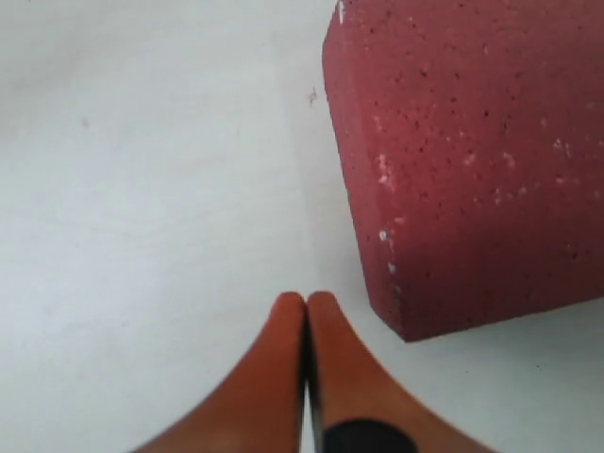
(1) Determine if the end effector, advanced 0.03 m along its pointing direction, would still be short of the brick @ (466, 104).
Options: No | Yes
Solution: Yes
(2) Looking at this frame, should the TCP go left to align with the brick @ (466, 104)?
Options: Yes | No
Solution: No
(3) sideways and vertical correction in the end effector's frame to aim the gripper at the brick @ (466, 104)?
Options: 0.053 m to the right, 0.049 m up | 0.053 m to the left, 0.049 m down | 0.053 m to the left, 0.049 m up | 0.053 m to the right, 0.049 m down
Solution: 0.053 m to the right, 0.049 m up
